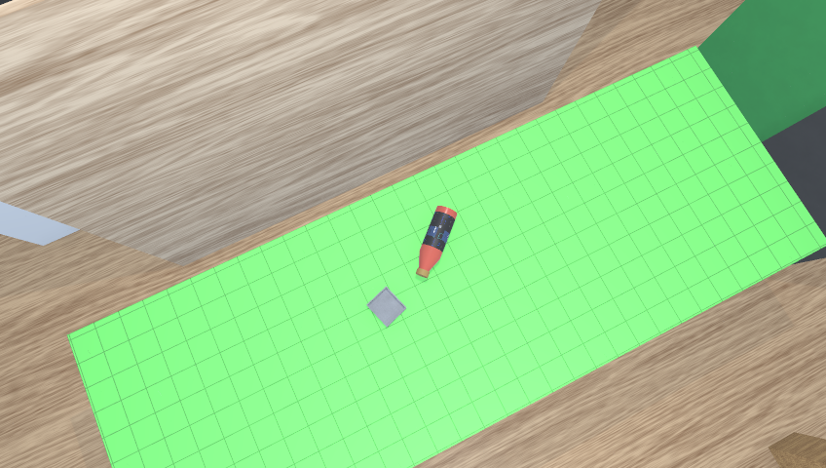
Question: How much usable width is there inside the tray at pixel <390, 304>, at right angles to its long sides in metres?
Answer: 0.056 metres

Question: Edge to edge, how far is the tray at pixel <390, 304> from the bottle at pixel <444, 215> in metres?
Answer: 0.069 metres

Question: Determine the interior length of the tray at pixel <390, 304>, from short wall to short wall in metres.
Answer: 0.063 metres

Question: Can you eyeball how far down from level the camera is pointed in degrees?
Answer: 77 deg

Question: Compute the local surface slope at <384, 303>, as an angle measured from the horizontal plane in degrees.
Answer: 0 deg

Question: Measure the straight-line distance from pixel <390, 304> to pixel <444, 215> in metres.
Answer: 0.239 metres

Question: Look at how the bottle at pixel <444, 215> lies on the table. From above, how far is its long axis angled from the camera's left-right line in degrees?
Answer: 69 deg

